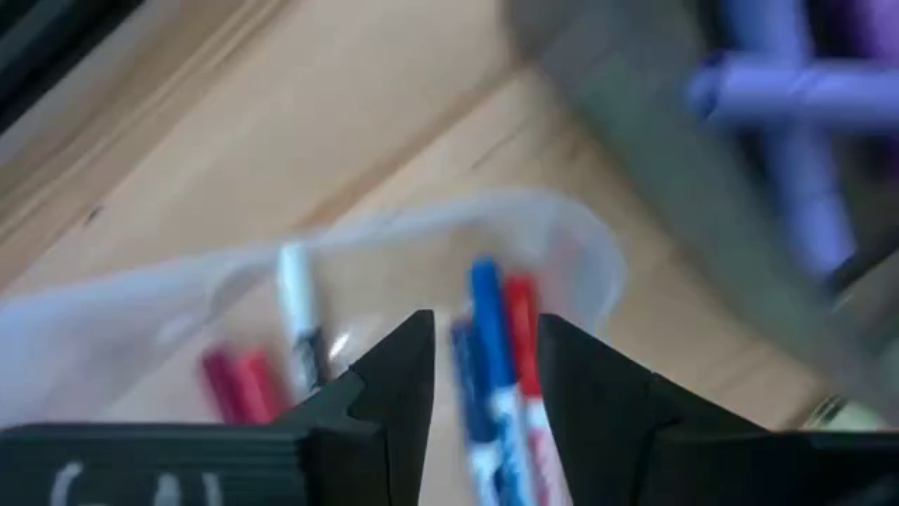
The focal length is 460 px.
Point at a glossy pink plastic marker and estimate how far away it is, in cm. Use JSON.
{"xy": [520, 288], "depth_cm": 16.3}
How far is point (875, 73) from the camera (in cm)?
12.3
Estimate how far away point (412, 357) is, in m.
0.079
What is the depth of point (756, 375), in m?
0.177
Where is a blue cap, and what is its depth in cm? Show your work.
Position in the image: (492, 323)
Edge pixels: (480, 258), (501, 386)
Size in pixels = √((501 - 480)² + (386 - 258)²) = 130 px
Physical size ≈ 4.6 cm
Depth = focal length × physical size / size in pixels = 460 × 4.6 / 130 = 16.3 cm
